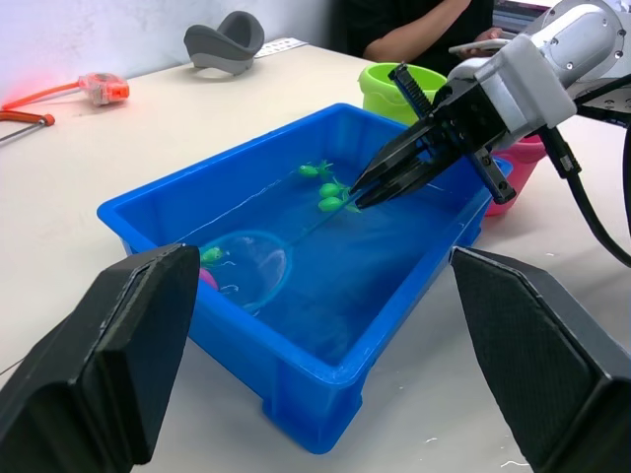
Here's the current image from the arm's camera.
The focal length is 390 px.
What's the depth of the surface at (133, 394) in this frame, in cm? About 6.0 cm.
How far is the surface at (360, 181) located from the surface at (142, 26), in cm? They're about 61.1 cm apart.
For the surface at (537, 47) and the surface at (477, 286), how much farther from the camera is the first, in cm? 12.5 cm behind.
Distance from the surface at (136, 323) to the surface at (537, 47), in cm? Just about 24.6 cm.
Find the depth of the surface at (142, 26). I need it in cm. Its depth is about 66.2 cm.
